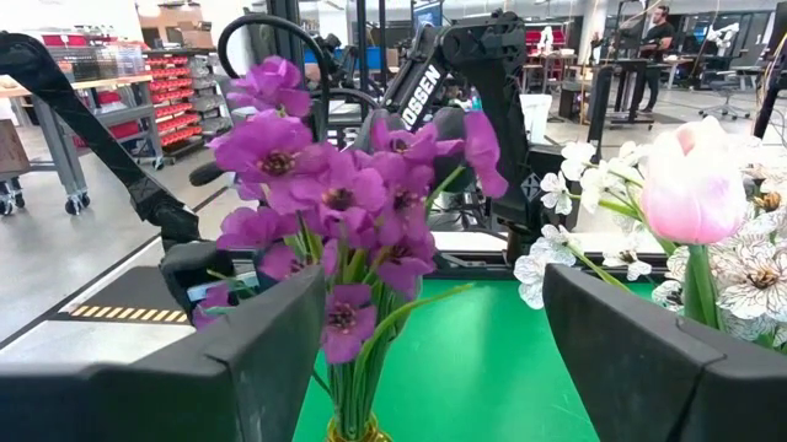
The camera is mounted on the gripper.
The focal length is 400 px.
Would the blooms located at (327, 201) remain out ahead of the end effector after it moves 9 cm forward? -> No
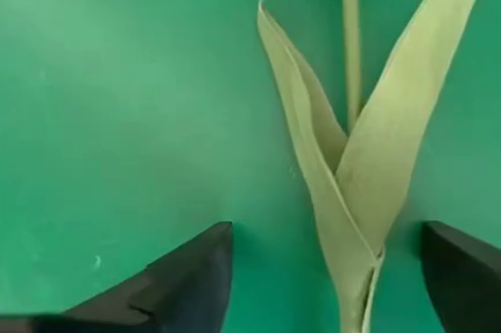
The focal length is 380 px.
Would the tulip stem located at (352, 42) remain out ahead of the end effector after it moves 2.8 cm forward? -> No
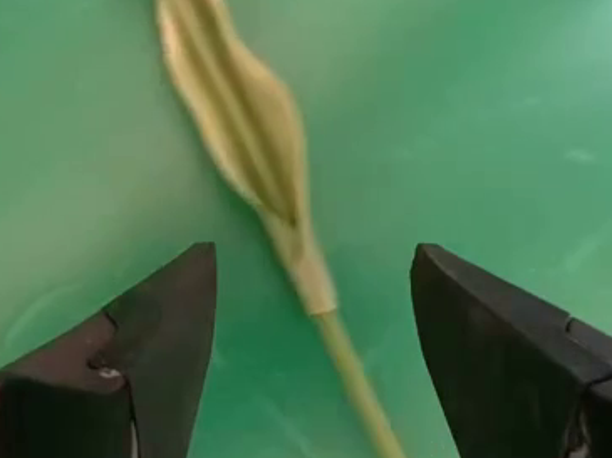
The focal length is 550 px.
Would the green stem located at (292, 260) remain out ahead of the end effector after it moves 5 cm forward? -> No
